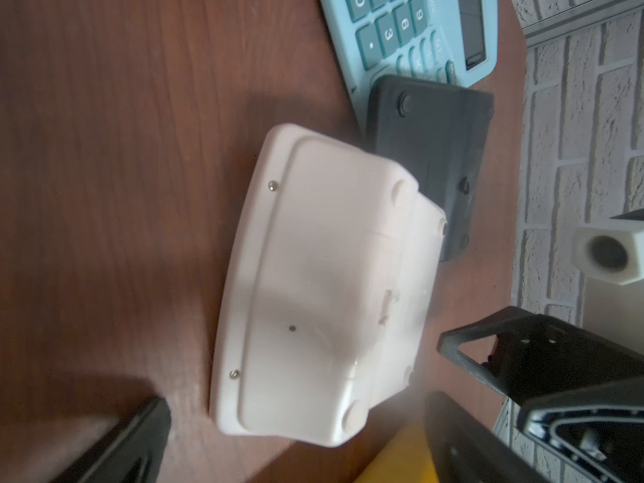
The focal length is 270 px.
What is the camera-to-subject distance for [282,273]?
107 mm

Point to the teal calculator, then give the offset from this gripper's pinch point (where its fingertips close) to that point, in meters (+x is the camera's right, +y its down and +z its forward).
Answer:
(412, 37), offset (0.062, -0.168, 0.078)

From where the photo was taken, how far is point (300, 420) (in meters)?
0.11

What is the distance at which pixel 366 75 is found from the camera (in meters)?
0.15

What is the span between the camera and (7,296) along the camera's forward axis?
0.06m

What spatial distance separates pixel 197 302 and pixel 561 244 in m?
0.71

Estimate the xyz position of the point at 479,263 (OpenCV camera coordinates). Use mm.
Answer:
(223, 31, 409)

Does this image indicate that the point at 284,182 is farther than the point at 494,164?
No

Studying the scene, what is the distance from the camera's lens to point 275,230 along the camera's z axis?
0.11 m

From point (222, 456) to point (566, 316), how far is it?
713 millimetres

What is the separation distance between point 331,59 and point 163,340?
0.15 m

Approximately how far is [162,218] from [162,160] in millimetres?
19

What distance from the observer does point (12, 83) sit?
0.205 ft

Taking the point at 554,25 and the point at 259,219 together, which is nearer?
the point at 259,219

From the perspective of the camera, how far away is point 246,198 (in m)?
0.12

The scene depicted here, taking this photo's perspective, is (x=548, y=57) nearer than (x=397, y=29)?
No

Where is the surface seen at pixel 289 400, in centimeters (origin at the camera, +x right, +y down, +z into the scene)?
(-1.4, 6.1, 10.8)

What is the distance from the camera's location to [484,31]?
0.702 feet
